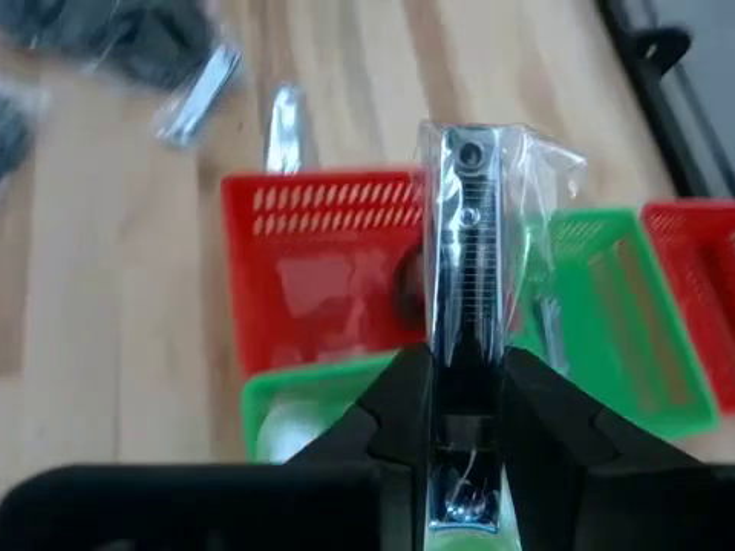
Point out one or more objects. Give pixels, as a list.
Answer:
- clear packet [466,230]

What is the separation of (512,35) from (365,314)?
1.038 feet

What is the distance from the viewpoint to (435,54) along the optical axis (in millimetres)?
421

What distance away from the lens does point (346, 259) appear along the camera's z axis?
0.329 m

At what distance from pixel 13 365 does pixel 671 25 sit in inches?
23.41

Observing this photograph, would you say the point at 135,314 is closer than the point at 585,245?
Yes

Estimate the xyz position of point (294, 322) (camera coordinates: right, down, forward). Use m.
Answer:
(-0.043, 0.028, 0.306)

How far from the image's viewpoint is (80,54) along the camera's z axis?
0.336 meters

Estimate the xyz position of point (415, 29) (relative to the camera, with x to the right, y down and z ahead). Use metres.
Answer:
(0.043, -0.213, 0.426)

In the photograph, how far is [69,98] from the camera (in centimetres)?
33.0

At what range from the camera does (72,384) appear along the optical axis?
0.885ft

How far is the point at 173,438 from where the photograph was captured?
0.269 meters

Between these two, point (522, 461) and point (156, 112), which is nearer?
point (522, 461)

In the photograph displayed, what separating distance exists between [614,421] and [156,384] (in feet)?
0.855

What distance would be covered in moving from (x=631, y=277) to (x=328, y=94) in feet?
0.851

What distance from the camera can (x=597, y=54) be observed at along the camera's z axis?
473 millimetres

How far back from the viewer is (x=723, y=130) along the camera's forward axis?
1879mm

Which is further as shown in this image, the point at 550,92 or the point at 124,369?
the point at 550,92
